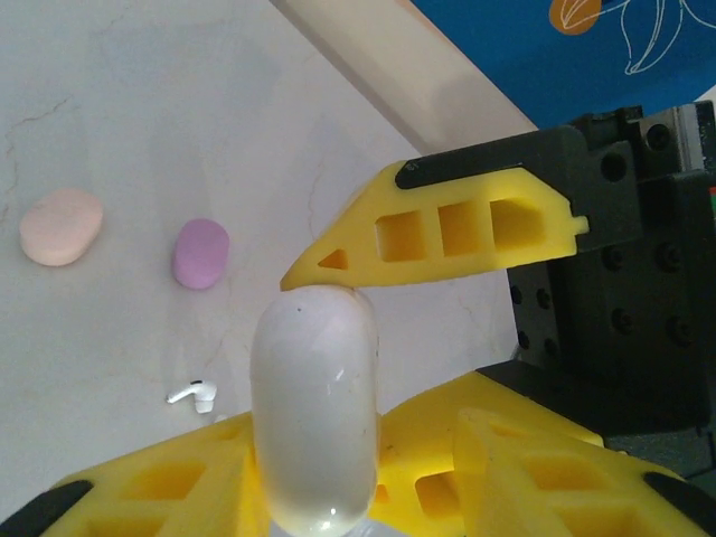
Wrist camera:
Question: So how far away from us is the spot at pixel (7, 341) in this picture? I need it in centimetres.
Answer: around 27.1 centimetres

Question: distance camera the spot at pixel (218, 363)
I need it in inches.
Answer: around 13.1 inches

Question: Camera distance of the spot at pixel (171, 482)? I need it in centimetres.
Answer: around 6.8 centimetres

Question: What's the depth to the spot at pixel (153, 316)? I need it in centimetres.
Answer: around 32.7 centimetres

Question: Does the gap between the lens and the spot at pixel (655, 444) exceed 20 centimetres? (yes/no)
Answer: no

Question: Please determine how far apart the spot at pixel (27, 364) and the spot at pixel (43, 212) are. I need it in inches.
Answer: around 4.1 inches

